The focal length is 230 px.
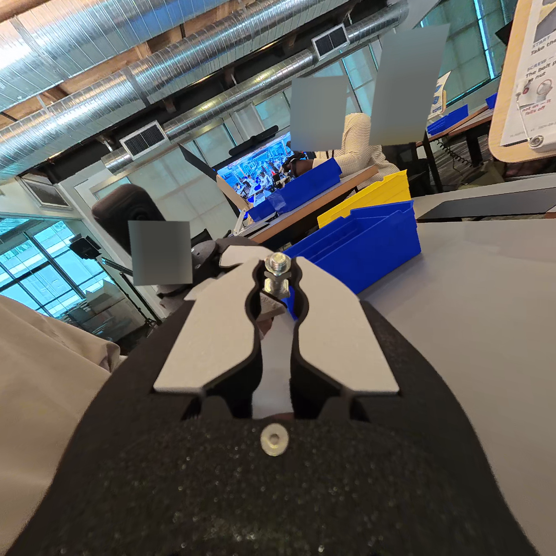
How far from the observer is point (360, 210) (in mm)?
573

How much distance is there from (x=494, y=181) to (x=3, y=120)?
5.253 m

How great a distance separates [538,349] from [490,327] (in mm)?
43

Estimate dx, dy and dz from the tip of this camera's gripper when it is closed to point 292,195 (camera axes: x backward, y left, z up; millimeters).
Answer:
(-822, -60, 334)

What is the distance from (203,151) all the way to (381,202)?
496.6cm

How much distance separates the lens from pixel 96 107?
262.5cm

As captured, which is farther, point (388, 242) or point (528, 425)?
point (388, 242)

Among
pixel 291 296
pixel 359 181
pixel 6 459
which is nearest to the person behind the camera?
pixel 6 459

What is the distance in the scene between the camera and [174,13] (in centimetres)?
214.5

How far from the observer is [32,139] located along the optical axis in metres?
2.565

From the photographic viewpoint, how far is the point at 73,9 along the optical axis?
1.843m

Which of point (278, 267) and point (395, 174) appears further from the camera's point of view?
point (395, 174)

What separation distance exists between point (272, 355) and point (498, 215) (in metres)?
0.489

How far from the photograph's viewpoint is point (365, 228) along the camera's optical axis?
0.586 metres

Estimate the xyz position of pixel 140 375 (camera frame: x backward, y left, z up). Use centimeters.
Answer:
(-6.6, 3.9, -2.8)

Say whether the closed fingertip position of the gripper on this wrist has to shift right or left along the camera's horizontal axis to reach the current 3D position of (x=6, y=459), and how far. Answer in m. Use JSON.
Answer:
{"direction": "left", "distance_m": 0.221}

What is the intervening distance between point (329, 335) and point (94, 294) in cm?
520.7

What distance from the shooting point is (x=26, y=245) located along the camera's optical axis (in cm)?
383.0

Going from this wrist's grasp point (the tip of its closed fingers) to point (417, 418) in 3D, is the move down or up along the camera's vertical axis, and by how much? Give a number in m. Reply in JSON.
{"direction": "down", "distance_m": 0.044}

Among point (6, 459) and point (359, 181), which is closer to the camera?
point (6, 459)

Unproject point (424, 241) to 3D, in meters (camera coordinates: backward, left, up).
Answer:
(-0.487, -0.307, 0.077)

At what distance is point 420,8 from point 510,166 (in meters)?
4.489

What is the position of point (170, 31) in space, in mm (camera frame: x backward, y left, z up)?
(-2821, 1298, 2986)

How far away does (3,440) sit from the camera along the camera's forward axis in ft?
0.643

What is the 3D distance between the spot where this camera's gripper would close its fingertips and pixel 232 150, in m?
4.056

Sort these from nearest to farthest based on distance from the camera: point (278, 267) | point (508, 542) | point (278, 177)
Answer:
point (508, 542) → point (278, 267) → point (278, 177)

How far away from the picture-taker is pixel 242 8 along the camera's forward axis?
8.842 feet
